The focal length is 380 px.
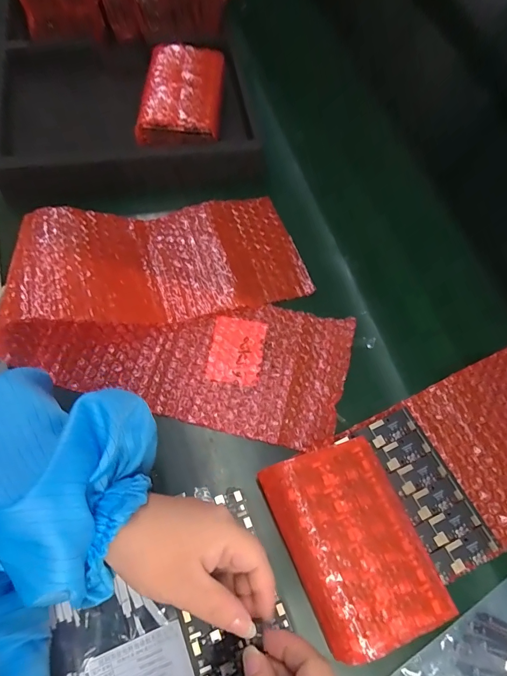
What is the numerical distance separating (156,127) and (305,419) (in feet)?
1.163

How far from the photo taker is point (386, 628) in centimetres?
22.9

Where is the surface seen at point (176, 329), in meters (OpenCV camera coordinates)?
(-0.075, -0.004, 0.370)

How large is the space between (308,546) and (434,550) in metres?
0.109

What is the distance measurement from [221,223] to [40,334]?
0.718 feet

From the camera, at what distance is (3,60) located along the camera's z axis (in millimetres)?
558

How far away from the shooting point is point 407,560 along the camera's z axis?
0.854ft

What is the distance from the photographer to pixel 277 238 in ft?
1.452

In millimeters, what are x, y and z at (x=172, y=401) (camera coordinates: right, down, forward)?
(-74, 60, 334)

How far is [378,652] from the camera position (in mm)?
220

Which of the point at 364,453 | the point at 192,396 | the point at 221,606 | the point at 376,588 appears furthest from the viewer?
the point at 192,396

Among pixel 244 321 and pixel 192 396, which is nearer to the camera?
pixel 192 396

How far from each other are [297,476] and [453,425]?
0.521ft

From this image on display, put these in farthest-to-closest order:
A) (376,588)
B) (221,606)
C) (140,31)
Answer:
(140,31), (376,588), (221,606)

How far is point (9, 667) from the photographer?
0.175 meters

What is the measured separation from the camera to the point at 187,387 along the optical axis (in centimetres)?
34.2

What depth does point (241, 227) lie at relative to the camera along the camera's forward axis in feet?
1.440

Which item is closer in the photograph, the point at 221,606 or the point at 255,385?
the point at 221,606

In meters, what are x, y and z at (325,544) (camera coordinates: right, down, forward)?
(0.053, 0.151, 0.252)

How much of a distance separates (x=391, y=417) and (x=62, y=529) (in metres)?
0.279

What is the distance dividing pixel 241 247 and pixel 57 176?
208 mm

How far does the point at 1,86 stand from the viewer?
1.976 feet
